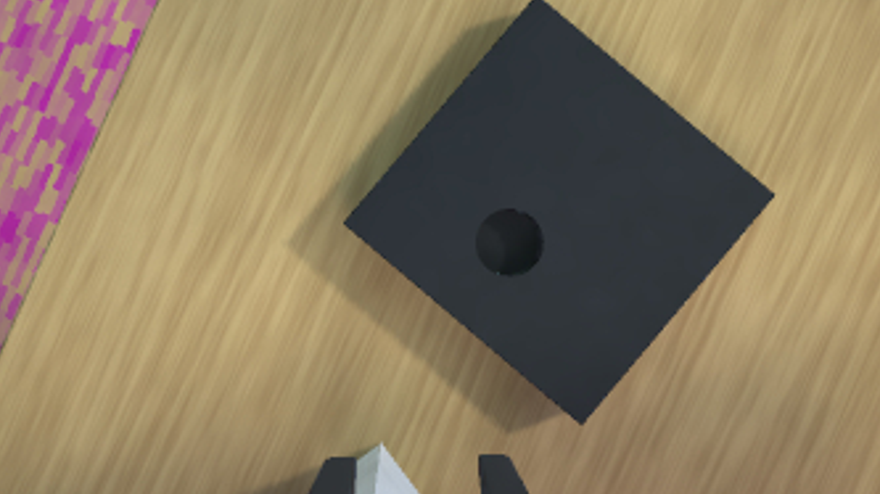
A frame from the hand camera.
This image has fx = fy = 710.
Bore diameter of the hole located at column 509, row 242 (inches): 0.9
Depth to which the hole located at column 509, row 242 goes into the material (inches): 0.4
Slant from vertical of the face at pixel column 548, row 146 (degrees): 90
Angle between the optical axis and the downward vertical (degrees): 3
